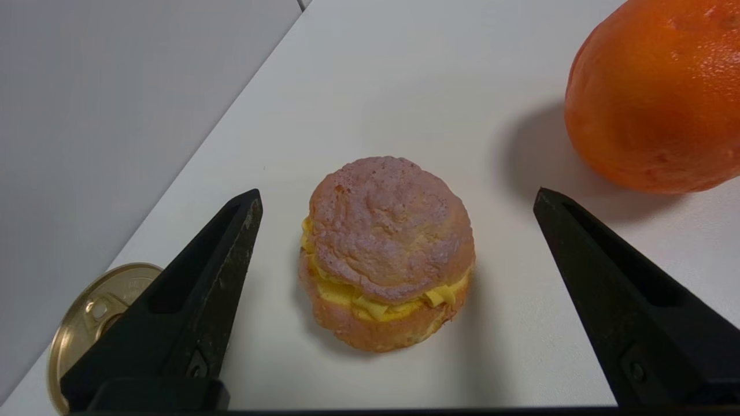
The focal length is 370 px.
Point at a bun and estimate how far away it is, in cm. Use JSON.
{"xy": [387, 253], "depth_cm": 12.7}
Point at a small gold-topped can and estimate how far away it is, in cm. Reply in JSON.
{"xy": [87, 312], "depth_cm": 16.8}
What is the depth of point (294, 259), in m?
0.203
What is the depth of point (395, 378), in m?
0.166
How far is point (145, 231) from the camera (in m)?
0.231
